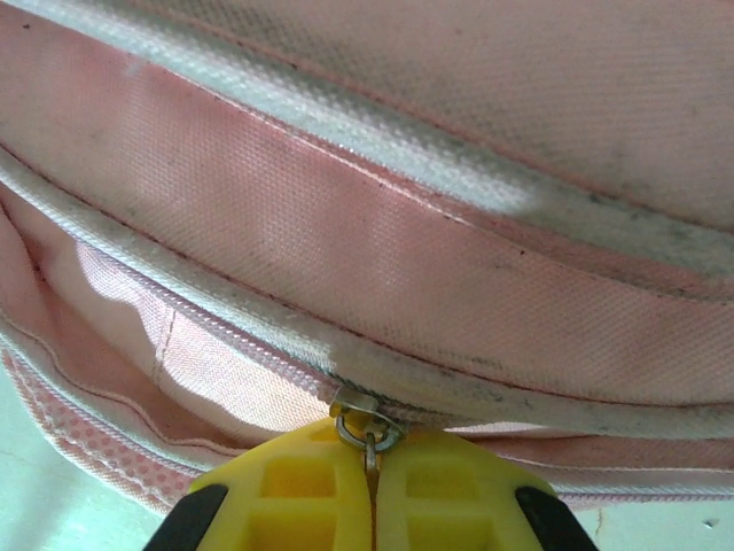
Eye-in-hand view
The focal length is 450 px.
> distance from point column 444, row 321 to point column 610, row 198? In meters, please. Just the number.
0.030
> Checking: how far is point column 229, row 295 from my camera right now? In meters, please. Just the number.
0.075
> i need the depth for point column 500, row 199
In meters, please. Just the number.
0.065
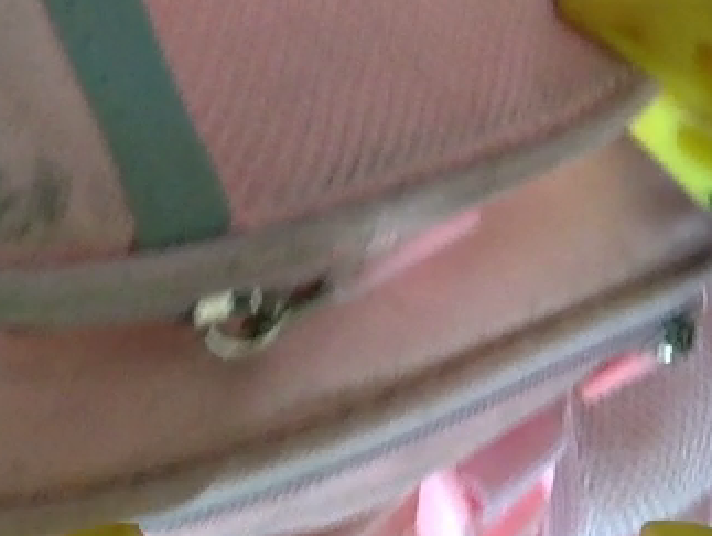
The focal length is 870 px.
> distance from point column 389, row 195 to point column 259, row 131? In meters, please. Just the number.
0.018
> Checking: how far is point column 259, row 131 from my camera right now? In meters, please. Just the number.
0.106
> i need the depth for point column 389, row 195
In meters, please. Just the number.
0.109
